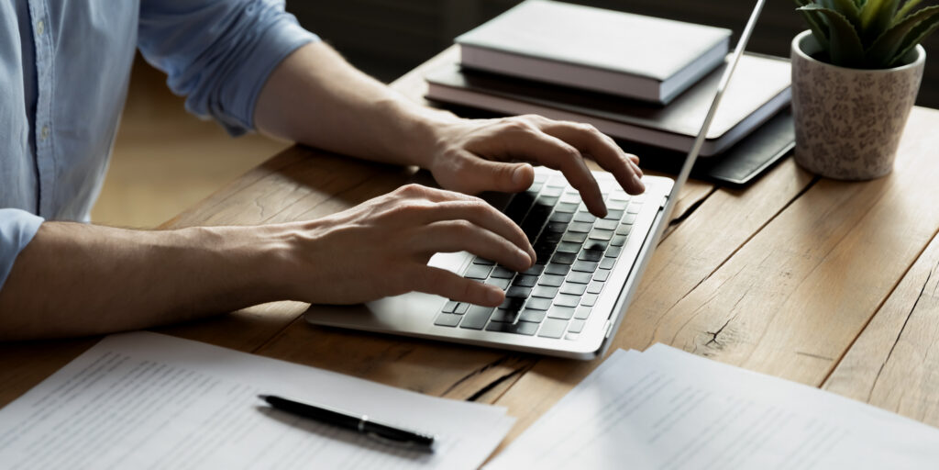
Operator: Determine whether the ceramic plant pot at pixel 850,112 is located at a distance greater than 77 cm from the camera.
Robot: yes
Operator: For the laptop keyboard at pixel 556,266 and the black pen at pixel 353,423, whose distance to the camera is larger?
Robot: the laptop keyboard
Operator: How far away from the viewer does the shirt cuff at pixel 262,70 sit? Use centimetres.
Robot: 158.5 cm
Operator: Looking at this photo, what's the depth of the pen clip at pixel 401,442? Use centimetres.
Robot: 107.0 cm
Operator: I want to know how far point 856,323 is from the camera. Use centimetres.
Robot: 119.4 cm
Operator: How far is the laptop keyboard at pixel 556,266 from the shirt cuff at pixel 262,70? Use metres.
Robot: 0.482 m
